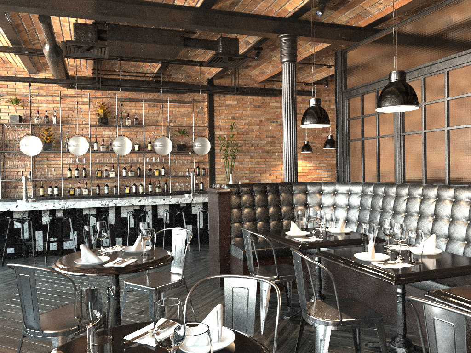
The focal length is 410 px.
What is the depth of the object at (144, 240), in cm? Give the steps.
Opposite edges: (145, 221), (145, 256)
Physical size ≈ 25.6 cm
Size in pixels = 256 − 221 = 35 px
Distance from the camera = focal length × physical size ÷ size in pixels = 410 × 25.6 ÷ 35 = 299.9 cm
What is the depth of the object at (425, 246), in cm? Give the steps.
Opposite edges: (408, 249), (435, 235)
Physical size ≈ 21.5 cm
Size in pixels = √((435 − 408)² + (249 − 235)²) = 30 px
Distance from the camera = focal length × physical size ÷ size in pixels = 410 × 21.5 ÷ 30 = 293.8 cm
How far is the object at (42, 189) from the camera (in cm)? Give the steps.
Opposite edges: (41, 182), (41, 196)
Physical size ≈ 30.1 cm
Size in pixels = 196 − 182 = 14 px
Distance from the camera = focal length × physical size ÷ size in pixels = 410 × 30.1 ÷ 14 = 881.5 cm
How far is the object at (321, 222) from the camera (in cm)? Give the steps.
Opposite edges: (320, 209), (320, 237)
Physical size ≈ 25.2 cm
Size in pixels = 237 − 209 = 28 px
Distance from the camera = focal length × physical size ÷ size in pixels = 410 × 25.2 ÷ 28 = 369.0 cm
